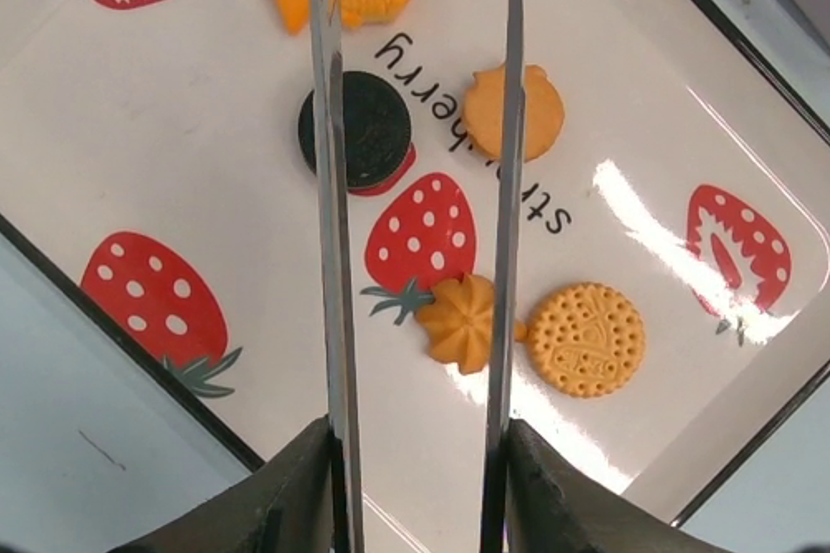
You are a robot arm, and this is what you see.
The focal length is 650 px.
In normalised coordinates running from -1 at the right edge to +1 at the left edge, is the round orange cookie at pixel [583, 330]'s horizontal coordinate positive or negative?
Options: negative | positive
negative
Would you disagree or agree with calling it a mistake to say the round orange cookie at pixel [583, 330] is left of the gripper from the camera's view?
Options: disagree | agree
agree
